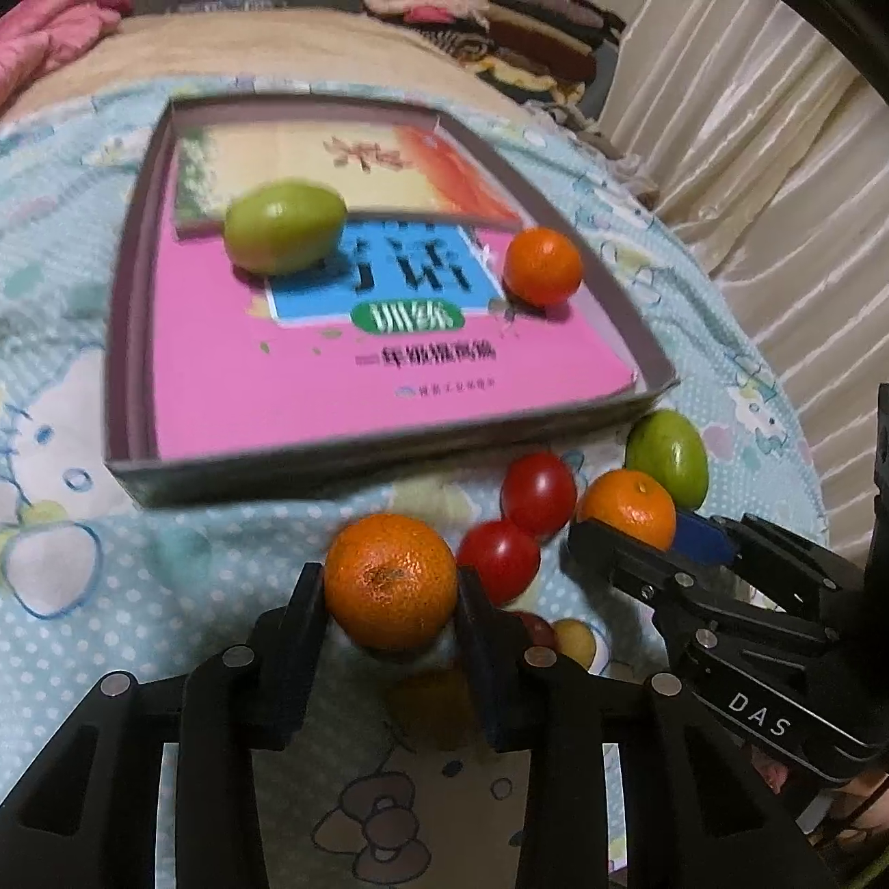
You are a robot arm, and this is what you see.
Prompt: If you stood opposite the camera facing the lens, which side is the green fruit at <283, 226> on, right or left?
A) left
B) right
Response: B) right

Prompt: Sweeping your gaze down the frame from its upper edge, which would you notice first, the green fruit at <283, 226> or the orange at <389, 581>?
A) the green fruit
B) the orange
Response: A) the green fruit

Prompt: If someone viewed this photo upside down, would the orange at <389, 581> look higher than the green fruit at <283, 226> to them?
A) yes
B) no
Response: A) yes

